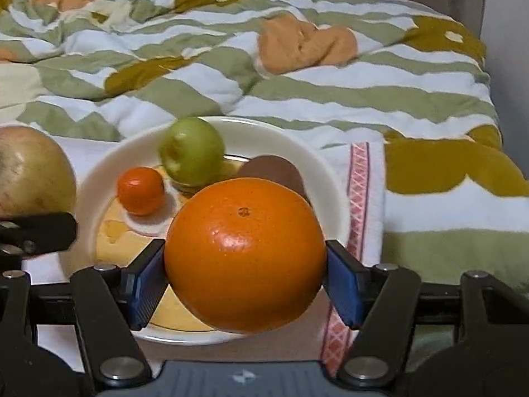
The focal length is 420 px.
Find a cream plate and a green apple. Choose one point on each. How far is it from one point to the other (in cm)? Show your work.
Cream plate: at (107, 237), depth ≈ 29.3 cm
Green apple: at (191, 149), depth ≈ 30.3 cm
Gap across the image ≈ 9.0 cm
Depth gap = 30.3 - 29.3 = 1.0 cm
Straight-line distance = sqrt(gap across the image^2 + depth gap^2) = sqrt(9.0^2 + 1.0^2) = 9.1 cm
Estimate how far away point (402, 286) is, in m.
0.086
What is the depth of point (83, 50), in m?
0.954
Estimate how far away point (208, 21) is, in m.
1.025
